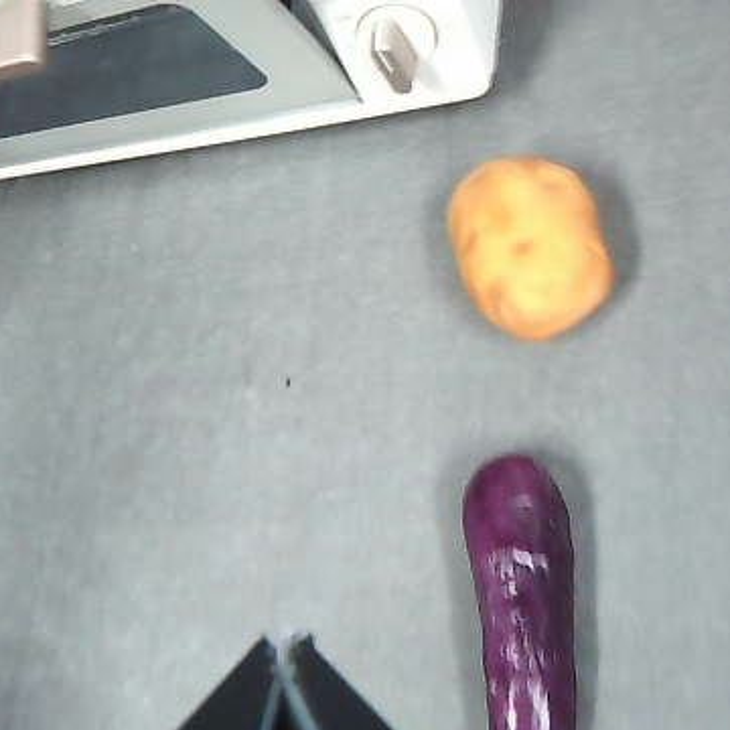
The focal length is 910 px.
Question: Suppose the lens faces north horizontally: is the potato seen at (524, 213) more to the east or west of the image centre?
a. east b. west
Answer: a. east

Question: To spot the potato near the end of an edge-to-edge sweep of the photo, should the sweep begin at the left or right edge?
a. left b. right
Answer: a. left

